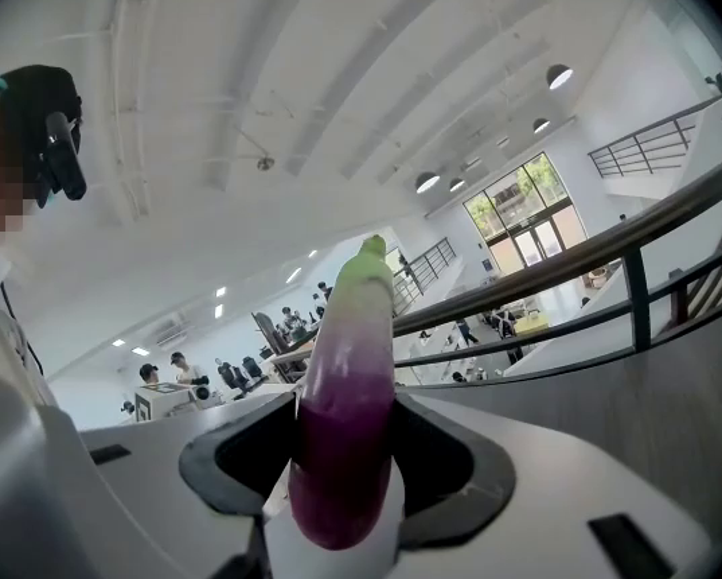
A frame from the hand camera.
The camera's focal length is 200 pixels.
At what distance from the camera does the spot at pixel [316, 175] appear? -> about 12.8 ft
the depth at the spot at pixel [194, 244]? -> about 7.0 ft
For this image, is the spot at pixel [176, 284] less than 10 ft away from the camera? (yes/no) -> yes
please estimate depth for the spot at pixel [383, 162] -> about 15.1 ft
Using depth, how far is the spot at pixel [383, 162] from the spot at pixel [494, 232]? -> about 14.5 ft
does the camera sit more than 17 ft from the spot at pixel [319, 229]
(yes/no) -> no
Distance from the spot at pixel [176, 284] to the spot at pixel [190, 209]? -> about 3.6 ft
